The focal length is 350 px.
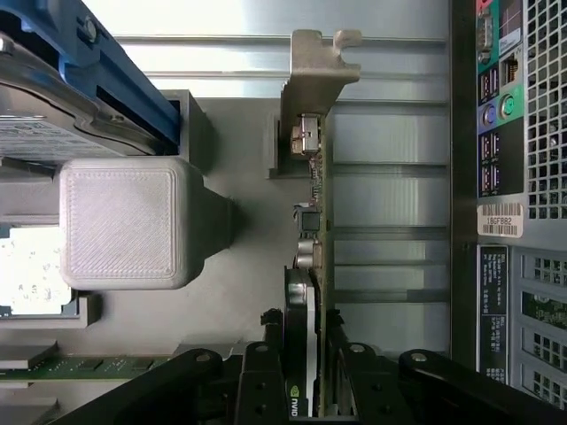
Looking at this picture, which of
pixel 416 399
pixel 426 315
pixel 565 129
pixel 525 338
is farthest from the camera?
pixel 426 315

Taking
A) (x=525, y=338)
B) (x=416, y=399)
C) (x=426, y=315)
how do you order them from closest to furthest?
(x=416, y=399)
(x=525, y=338)
(x=426, y=315)

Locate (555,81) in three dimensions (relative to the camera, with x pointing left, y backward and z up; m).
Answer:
(-0.117, -0.148, 0.058)

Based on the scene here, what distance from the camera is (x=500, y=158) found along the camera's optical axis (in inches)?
7.19

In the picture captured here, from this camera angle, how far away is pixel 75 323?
0.651ft

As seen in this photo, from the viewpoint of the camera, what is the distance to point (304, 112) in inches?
5.14

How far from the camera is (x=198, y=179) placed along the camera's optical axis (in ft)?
0.27

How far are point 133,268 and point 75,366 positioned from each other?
169mm

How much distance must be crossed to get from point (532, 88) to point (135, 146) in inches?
7.30

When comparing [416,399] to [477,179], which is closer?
[416,399]

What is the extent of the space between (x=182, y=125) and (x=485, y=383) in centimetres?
16.0

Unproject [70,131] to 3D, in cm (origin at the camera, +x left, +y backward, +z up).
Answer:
(7.7, -12.5, 3.1)

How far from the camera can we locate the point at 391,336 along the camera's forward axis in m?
0.22

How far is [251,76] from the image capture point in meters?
0.22

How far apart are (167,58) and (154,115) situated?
0.318ft

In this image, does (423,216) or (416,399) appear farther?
(423,216)

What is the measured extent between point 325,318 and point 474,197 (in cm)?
12.9

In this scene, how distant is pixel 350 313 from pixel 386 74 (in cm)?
15.3

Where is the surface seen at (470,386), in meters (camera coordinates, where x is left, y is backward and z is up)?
(-0.047, -0.085, -0.042)

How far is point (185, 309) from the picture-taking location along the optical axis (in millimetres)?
213

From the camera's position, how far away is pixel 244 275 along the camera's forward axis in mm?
214

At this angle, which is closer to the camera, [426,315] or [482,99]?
[482,99]

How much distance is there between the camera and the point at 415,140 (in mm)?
219
